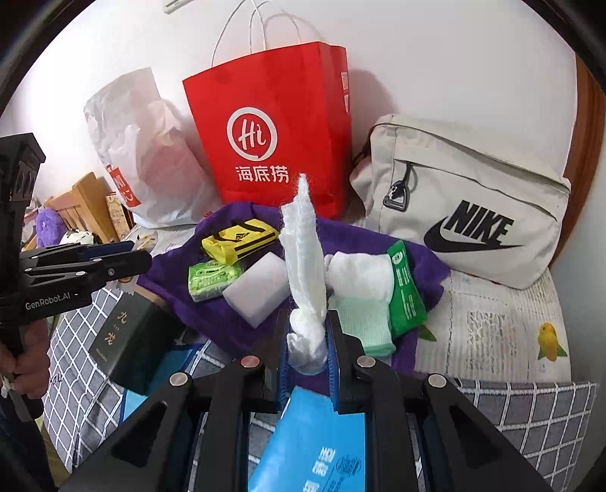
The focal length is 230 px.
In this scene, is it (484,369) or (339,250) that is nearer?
(484,369)

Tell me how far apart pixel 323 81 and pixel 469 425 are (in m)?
0.307

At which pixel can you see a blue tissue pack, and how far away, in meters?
(314, 447), 0.121 meters

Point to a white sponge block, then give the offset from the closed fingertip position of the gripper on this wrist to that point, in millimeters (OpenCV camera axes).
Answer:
[260,291], offset (-53, 1, 121)

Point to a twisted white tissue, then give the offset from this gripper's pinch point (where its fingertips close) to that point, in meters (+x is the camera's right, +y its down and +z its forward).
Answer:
(303, 257), offset (-0.003, -0.036, -0.016)

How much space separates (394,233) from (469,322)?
0.499 feet

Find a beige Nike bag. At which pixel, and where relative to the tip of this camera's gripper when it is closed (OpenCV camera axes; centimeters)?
(470, 204), offset (19.2, -9.9, 9.5)

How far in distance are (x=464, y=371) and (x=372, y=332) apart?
12.0 centimetres

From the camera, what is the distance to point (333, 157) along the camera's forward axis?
0.287 metres

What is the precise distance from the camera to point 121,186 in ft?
1.065

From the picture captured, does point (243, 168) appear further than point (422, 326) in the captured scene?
Yes

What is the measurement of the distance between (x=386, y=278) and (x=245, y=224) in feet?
0.732

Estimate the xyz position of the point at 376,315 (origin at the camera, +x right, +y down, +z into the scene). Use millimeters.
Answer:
(69, 59, 222)

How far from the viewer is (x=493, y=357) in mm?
187

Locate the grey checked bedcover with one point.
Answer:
[530,416]

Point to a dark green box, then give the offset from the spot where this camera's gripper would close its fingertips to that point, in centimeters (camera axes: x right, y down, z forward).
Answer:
(129, 333), offset (-20.0, 4.8, 6.4)

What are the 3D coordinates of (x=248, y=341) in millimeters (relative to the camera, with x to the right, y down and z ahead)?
(-66, 93, 240)

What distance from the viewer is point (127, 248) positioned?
0.547 ft

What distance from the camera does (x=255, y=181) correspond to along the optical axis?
352 mm

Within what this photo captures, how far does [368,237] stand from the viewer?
30.2 cm

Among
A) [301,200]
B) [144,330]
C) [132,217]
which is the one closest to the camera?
[301,200]

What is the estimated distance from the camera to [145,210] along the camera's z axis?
1.194ft

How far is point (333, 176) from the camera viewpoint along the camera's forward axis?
1.013 feet
